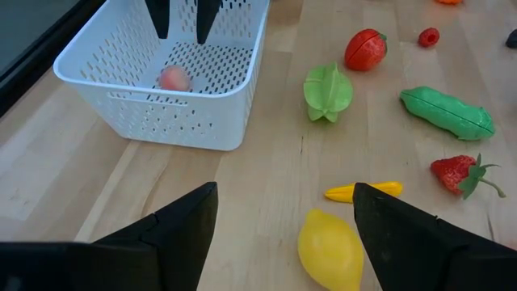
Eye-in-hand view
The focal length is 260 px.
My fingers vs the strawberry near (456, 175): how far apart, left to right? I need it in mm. Estimate: 157mm to the right.
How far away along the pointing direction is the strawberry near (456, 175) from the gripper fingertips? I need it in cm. It's 10.4cm.
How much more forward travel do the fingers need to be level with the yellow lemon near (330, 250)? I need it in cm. 4.1cm or so.
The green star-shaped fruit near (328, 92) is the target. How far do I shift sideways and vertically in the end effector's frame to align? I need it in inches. It's 2.1in to the right and 0.8in up.
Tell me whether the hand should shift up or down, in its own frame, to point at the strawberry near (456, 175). Move down.
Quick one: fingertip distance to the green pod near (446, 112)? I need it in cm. 23.3cm away.
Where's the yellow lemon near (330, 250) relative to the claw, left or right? I'm going with right.
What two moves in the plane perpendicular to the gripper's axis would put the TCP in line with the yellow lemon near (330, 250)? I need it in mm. Move 35mm to the right and 66mm down.
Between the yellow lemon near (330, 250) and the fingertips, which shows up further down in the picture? In the picture, the yellow lemon near (330, 250) appears further down.
